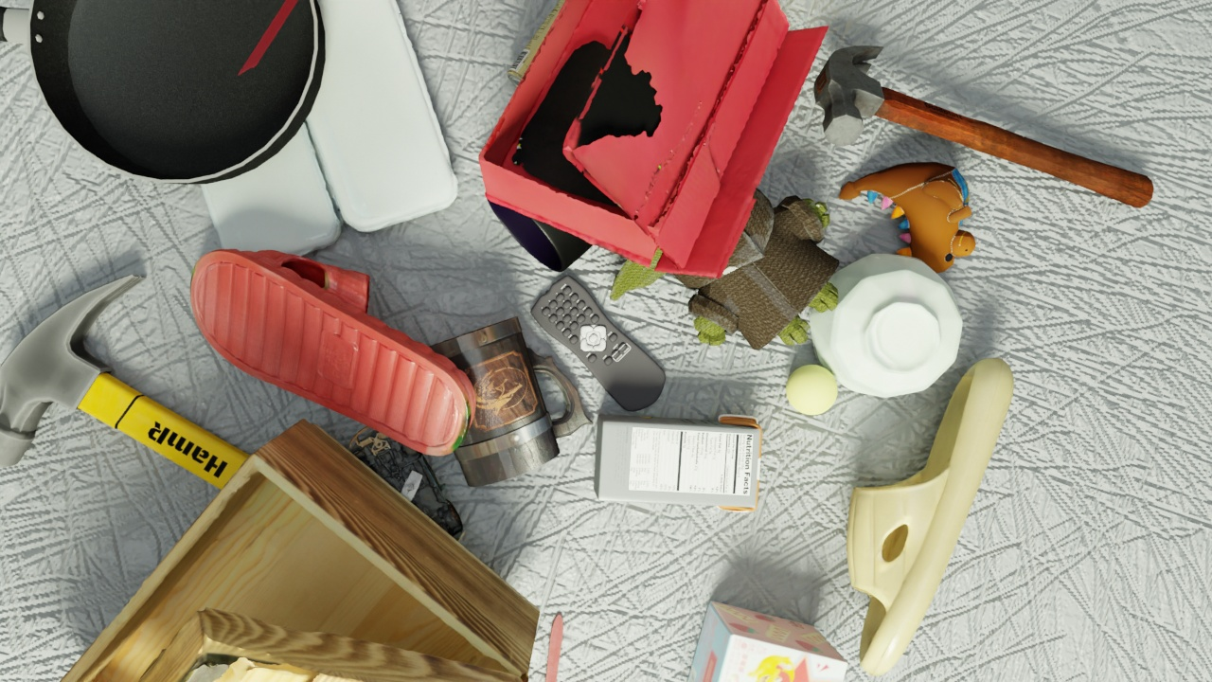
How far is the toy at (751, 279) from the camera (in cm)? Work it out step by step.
Edges: (609, 295), (837, 295)
True size parallel to the image plane ≈ 17.4 cm
Size in pixels = 837 - 609 = 228 px
Focal length ≈ 870 px
Depth = focal length * true size / size in pixels = 870 * 17.4 / 228 = 66.4 cm
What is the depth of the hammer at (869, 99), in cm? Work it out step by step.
Edges: (823, 116), (1152, 182)
True size parallel to the image plane ≈ 26.5 cm
Size in pixels = sqrt((1152 - 823)^2 + (182 - 116)^2) = 336 px
Depth = focal length * true size / size in pixels = 870 * 26.5 / 336 = 68.6 cm
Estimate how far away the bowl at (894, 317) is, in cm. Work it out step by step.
Edges: (809, 325), (962, 325)
True size parallel to the image plane ≈ 11.9 cm
Size in pixels = 962 - 809 = 153 px
Depth = focal length * true size / size in pixels = 870 * 11.9 / 153 = 67.7 cm
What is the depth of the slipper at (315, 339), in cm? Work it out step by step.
Edges: (192, 273), (474, 401)
True size parallel to the image plane ≈ 22.5 cm
Size in pixels = sqrt((474 - 192)^2 + (401 - 273)^2) = 310 px
Depth = focal length * true size / size in pixels = 870 * 22.5 / 310 = 63.1 cm
